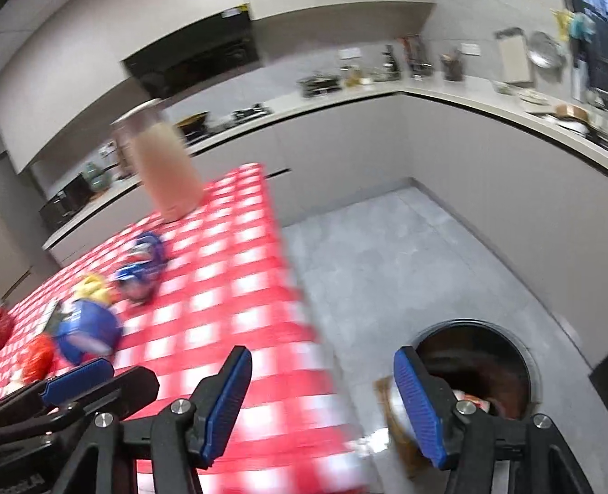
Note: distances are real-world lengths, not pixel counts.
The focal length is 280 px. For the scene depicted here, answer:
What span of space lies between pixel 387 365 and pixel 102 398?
3.817ft

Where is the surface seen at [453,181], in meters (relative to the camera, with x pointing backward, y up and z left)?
(-1.481, 0.417, -0.884)

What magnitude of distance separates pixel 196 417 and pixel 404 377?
7.8cm

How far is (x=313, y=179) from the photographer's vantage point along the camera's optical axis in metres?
1.92

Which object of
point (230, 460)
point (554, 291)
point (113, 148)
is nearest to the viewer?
point (230, 460)

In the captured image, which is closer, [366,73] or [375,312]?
[375,312]

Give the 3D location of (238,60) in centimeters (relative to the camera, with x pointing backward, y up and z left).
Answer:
(-172.7, 141.6, 51.0)

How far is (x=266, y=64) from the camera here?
72.33 inches

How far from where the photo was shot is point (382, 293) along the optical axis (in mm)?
1378

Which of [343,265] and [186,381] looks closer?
[186,381]

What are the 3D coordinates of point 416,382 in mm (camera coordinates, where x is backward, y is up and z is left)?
(-83, -47, -39)

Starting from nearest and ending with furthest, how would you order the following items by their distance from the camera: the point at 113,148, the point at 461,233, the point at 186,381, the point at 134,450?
the point at 134,450 → the point at 186,381 → the point at 461,233 → the point at 113,148

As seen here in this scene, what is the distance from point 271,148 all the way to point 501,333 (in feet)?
5.43

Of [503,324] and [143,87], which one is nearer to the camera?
[503,324]

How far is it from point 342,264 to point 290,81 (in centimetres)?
151.1

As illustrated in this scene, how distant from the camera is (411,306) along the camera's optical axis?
1265 millimetres

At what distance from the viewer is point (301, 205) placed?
2019mm

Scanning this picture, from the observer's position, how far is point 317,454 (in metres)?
0.16

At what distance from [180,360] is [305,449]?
0.560 ft

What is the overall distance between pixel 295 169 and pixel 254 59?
965mm

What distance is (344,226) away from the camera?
6.292 ft

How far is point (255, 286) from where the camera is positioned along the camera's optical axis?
0.32 meters

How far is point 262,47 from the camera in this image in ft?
5.72
